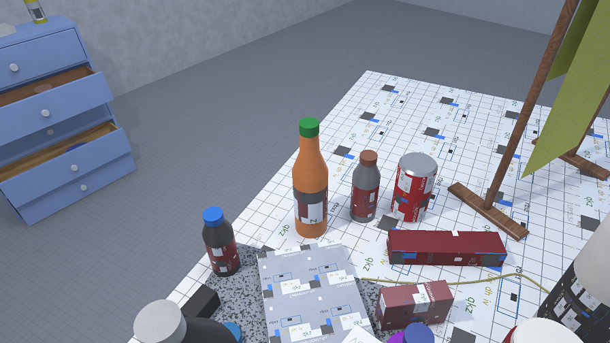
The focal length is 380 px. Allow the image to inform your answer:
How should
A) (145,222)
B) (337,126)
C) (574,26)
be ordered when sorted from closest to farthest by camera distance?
(574,26) → (337,126) → (145,222)

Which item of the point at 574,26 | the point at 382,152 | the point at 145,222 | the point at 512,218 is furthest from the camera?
the point at 145,222

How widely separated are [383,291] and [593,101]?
0.52 metres

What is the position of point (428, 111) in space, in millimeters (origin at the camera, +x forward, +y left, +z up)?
(999, -326, 157)

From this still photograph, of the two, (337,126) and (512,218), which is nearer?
(512,218)

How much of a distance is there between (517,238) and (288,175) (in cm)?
45.1

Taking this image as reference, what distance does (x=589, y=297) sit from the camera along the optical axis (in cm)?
42.5

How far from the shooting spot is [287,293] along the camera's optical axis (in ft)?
1.89

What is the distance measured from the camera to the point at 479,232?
2.114 feet

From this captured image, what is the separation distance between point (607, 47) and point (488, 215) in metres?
0.32

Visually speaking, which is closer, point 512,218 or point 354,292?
point 354,292

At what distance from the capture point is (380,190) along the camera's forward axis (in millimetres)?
780

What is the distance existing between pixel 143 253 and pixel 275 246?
1.14 metres

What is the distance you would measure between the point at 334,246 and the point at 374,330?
0.481 feet

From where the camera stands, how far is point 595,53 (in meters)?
0.57

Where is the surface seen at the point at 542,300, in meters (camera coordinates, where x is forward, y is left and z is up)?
(0.586, -0.368, -0.199)

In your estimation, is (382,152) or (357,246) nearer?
(357,246)

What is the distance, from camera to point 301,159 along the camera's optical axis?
58.9 cm

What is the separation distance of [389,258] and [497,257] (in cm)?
17.1

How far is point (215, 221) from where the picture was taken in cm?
55.5

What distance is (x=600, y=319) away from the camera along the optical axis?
0.42 metres

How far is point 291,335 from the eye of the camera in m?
0.53

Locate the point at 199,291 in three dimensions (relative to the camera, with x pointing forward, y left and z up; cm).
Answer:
(57.1, 15.8, -18.1)
